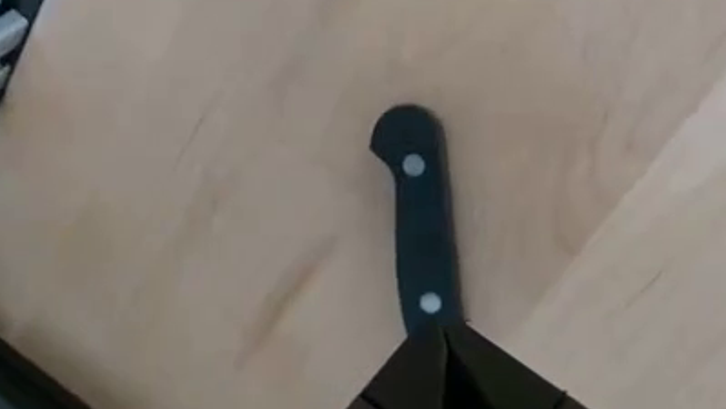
[request] Determine the additional camera distance of the spot at x=177, y=102 over the knife seen at x=415, y=213.
[reply] 1.0 in
[request] Answer this for the image: the spot at x=473, y=160 closer to the camera than the spot at x=15, y=308? (yes/no)
[reply] yes
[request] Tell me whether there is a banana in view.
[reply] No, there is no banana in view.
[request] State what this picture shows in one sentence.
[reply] A gripper is positioned at a dark, riveted handle lying on a light wooden surface.
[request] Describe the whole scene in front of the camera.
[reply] A dark handle with two round, light-coloured rivets lies on a pale wooden surface. Dark, angular gripper jaws reach in from the bottom edge and cover the lower end of the handle. Parts of other dark objects show at the left edge.
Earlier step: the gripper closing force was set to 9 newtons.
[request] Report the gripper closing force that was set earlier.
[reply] 9 newtons
